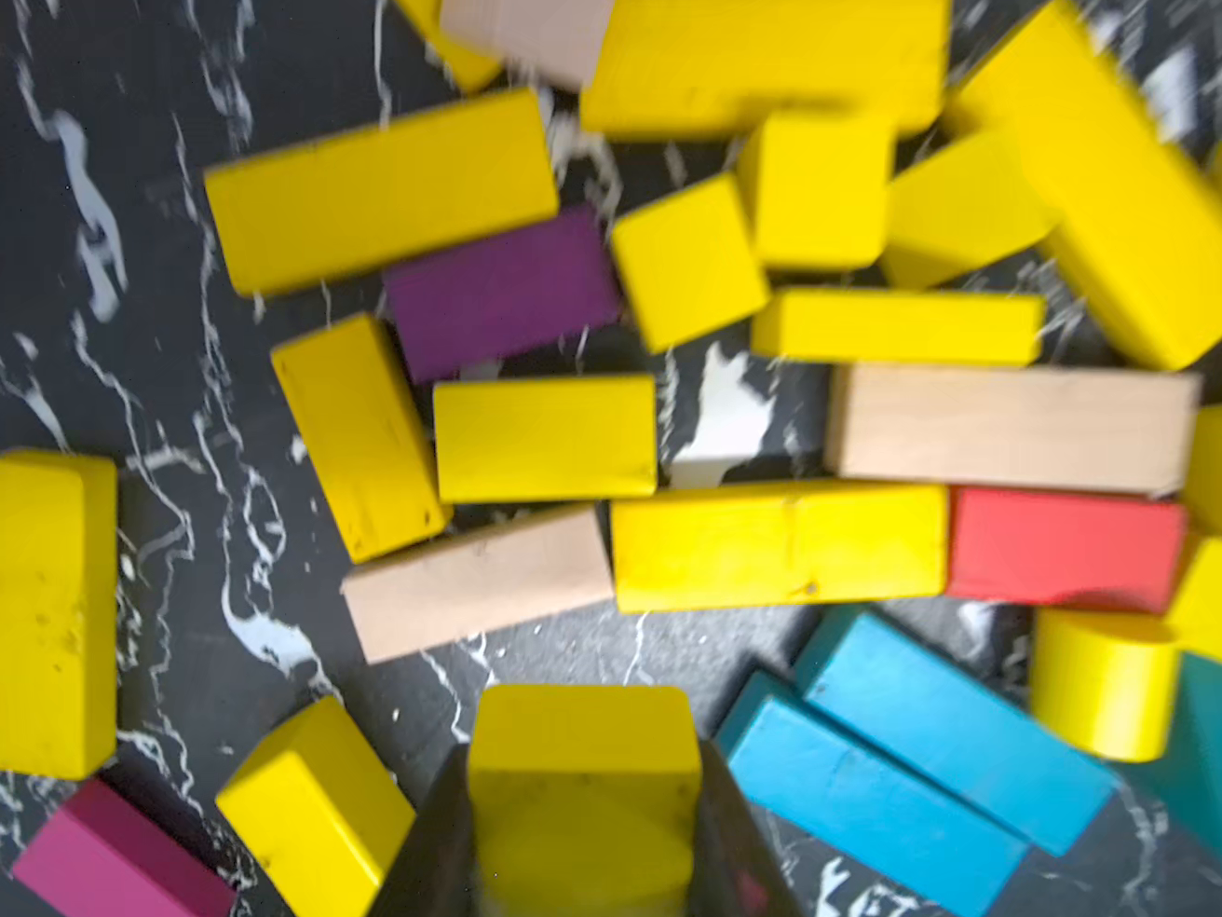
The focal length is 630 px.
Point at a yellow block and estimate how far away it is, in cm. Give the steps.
Position in the image: (46, 493)
Edges: (47, 452), (51, 776)
Size in the image = sqrt((51 - 47)^2 + (776 - 452)^2) = 324 px
Actual size: about 9.2 cm
Depth = focal length * actual size / size in the image = 630 * 9.2 / 324 = 17.9 cm
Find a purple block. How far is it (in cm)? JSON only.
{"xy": [523, 287], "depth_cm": 16.4}
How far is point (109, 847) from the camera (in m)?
0.19
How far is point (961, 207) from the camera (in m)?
0.16
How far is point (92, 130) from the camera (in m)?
0.18
